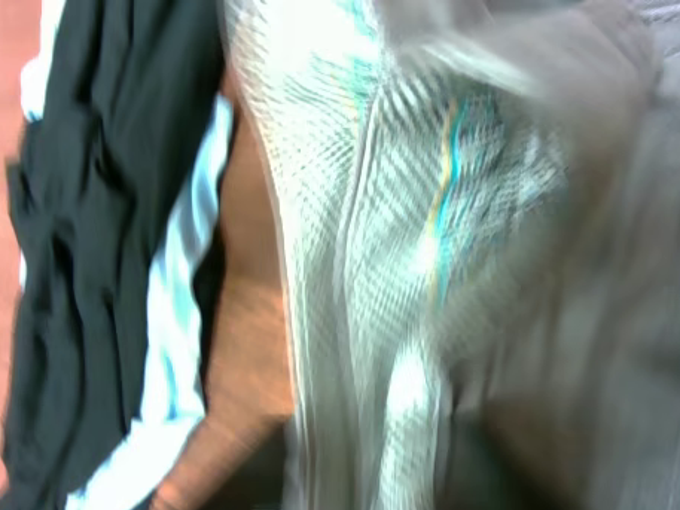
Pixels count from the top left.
The approach depth from the fingertips to the cloth @ <98, 176> is about 10.1 in.
In the left-right direction, the cloth @ <98, 176> is displaced from the claw by 7.6 in to the left.
